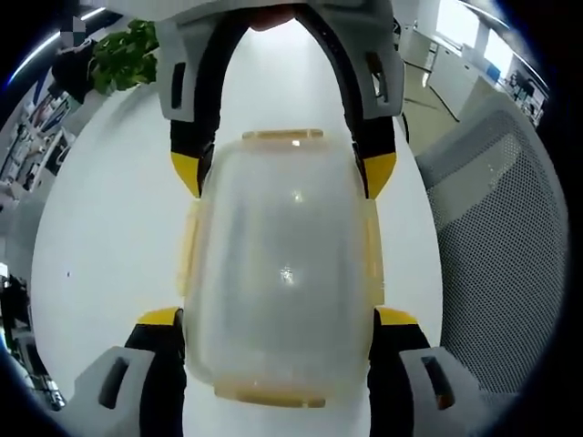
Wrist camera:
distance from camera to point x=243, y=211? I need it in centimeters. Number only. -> 14.9
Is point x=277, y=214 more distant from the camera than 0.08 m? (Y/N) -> Y
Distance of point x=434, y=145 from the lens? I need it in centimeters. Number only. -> 18.2
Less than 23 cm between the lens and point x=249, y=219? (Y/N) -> Y
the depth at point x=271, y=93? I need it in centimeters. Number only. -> 28.9
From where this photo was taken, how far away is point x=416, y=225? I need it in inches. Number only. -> 7.0
